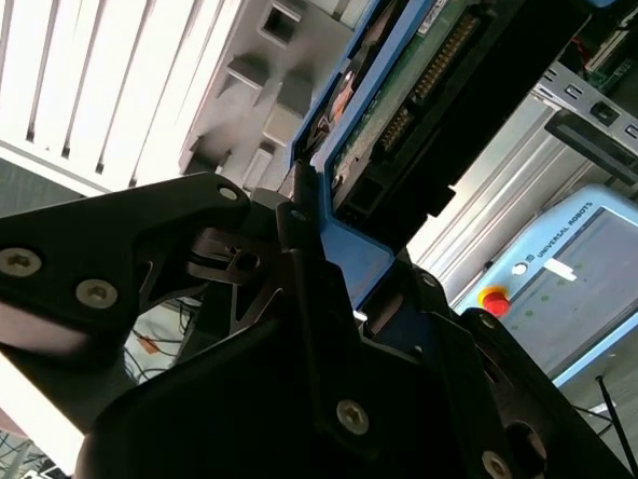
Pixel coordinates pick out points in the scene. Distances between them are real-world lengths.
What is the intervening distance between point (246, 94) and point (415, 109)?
342mm

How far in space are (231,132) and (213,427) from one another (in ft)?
1.39

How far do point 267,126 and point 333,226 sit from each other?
0.20m

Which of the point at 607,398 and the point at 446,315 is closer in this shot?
the point at 446,315

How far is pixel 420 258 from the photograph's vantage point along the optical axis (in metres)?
0.54

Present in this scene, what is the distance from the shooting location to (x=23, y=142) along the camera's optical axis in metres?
0.47

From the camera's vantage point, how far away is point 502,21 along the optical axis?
0.11m

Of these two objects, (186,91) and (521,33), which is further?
(186,91)

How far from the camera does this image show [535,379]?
109mm

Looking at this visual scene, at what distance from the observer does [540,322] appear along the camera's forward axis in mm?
558

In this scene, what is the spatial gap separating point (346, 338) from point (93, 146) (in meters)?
0.49

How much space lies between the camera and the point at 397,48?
137 millimetres

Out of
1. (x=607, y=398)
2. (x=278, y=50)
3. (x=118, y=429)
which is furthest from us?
(x=607, y=398)

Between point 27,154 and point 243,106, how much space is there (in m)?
0.27

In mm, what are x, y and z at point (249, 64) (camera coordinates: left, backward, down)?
(68, -418, -172)

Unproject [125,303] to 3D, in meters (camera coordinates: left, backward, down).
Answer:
(0.033, -0.071, 0.011)

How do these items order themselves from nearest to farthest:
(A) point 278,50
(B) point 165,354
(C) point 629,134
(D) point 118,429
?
1. (D) point 118,429
2. (C) point 629,134
3. (A) point 278,50
4. (B) point 165,354

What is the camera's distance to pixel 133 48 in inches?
16.42

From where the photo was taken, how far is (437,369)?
9.2cm

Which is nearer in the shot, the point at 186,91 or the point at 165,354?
the point at 186,91

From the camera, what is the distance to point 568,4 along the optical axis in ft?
0.34

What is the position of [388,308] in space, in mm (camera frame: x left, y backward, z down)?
(-21, -132, 21)

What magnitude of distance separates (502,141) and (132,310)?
466mm
